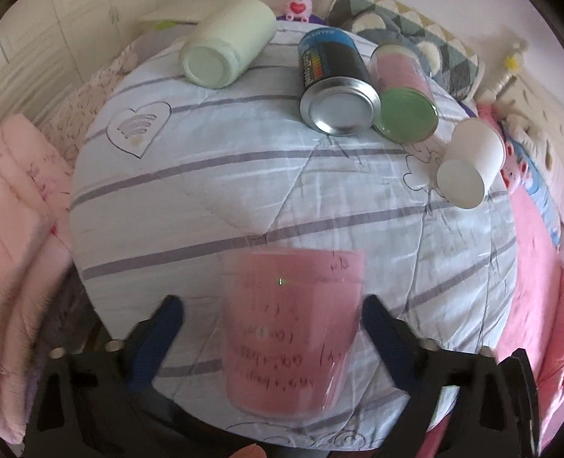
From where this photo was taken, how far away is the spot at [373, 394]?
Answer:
The camera is separated from the spot at [373, 394] by 11.3 cm.
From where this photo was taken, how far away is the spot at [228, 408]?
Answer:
The camera is separated from the spot at [228, 408] by 10.3 cm.
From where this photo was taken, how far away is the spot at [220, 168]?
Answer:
The camera is separated from the spot at [220, 168] by 15.2 cm.
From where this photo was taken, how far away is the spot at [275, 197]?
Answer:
The camera is separated from the spot at [275, 197] by 15.1 cm.
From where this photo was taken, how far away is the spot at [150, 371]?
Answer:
The camera is separated from the spot at [150, 371] by 6.5 cm.
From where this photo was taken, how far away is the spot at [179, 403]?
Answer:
The camera is separated from the spot at [179, 403] by 9.9 cm.
